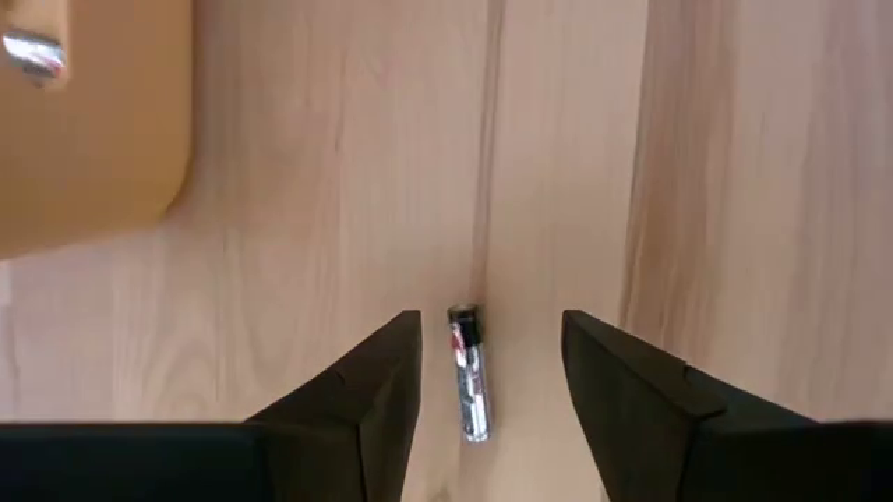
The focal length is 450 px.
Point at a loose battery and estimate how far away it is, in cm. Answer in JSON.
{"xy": [469, 375], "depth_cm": 15.0}
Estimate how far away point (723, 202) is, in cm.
13.3
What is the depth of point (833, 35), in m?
0.125
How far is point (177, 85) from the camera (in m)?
0.152
